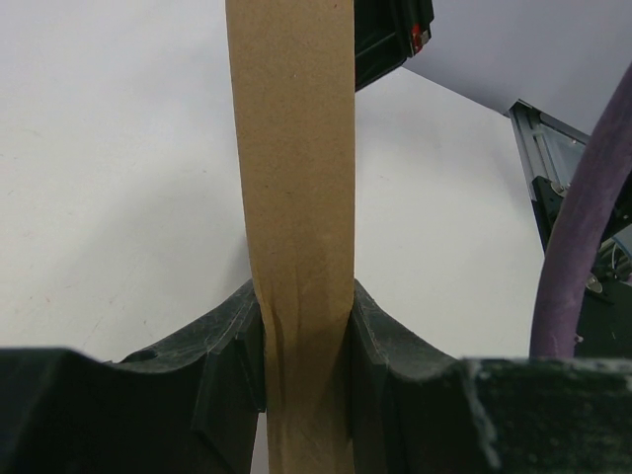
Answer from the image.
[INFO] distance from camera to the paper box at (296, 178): 10 cm
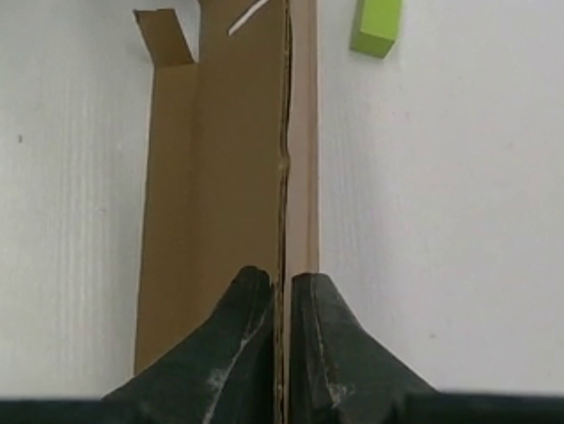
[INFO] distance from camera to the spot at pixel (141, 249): 40 cm
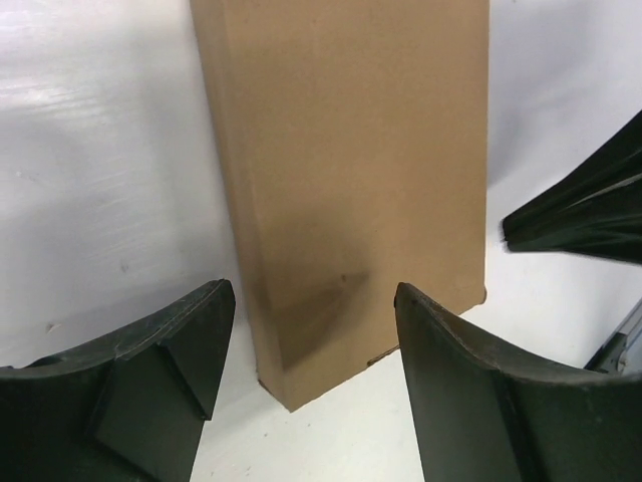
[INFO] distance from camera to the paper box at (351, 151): 15 cm
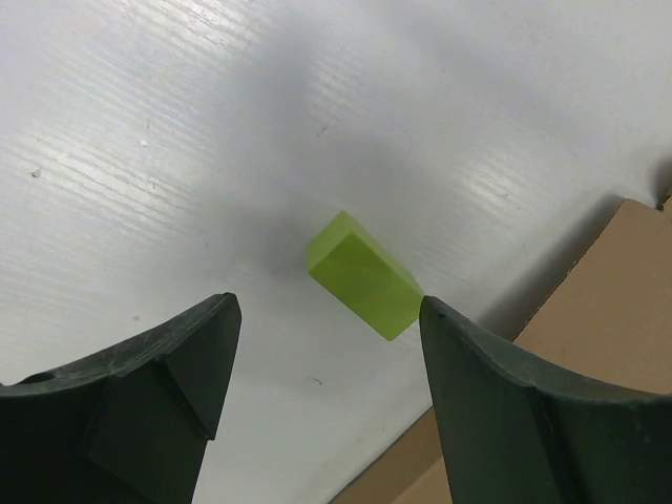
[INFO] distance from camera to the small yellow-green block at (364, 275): 16 cm
